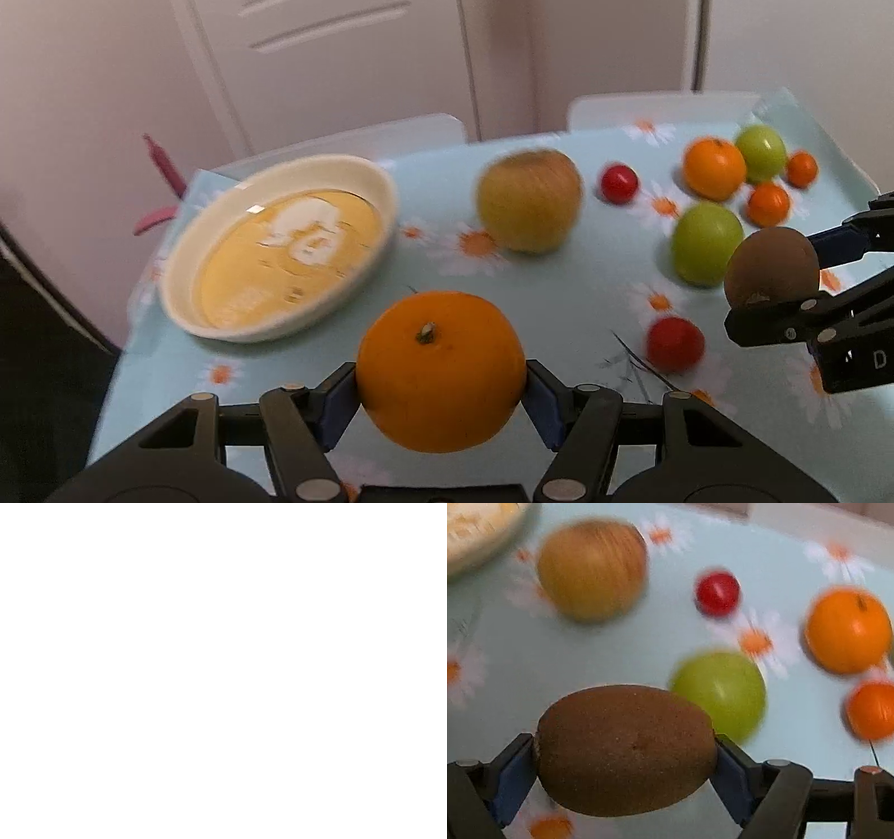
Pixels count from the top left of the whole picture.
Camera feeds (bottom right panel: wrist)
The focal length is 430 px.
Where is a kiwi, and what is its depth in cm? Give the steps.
Location: (625, 751)
Edges: (536, 761), (716, 738)
Size in pixels = sqrt((716 - 536)**2 + (761 - 738)**2) = 181 px
Real size ~ 5.4 cm
Depth = focal length * real size / size in pixels = 430 * 5.4 / 181 = 12.8 cm
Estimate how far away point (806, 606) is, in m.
0.294
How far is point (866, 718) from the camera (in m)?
0.207
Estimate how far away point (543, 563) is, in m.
0.272
